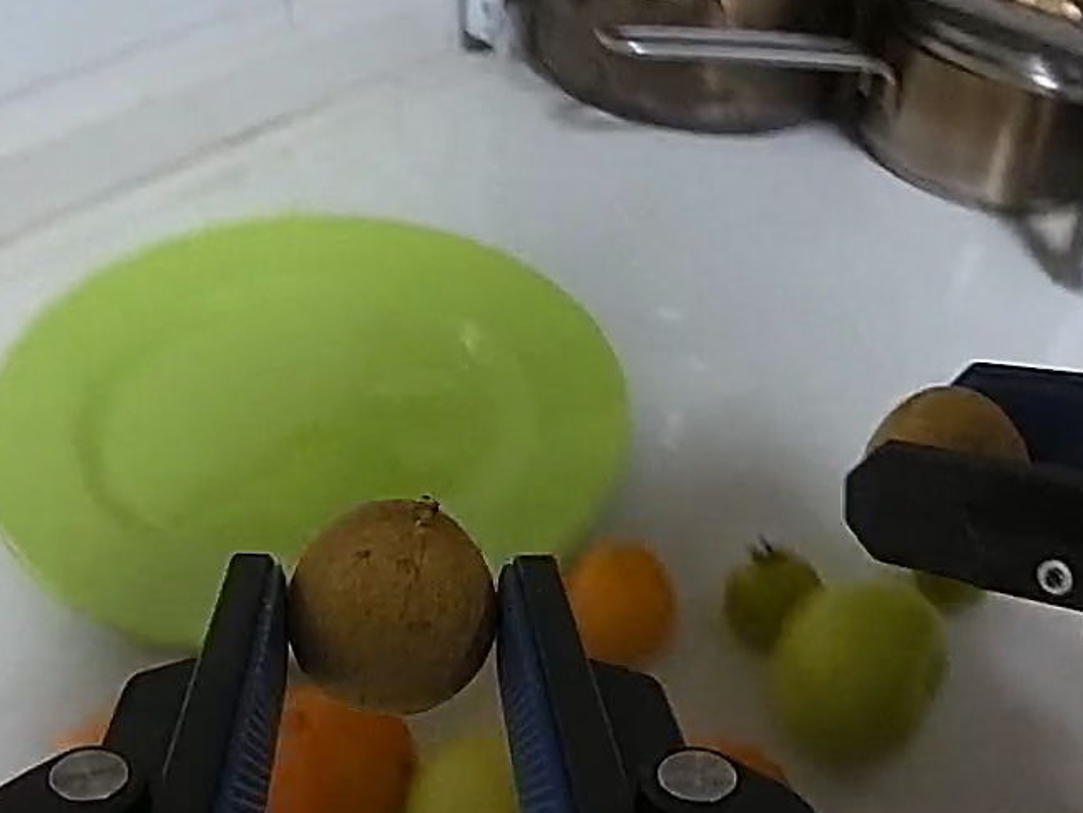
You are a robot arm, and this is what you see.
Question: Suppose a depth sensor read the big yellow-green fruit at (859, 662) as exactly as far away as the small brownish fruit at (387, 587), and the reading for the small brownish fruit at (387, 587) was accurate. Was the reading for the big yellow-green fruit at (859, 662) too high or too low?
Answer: Too low.

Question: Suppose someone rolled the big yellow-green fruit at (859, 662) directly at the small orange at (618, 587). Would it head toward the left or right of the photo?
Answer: Left.

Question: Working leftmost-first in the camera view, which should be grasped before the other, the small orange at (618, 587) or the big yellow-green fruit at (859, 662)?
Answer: The small orange.

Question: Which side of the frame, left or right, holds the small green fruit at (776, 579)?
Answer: Right.

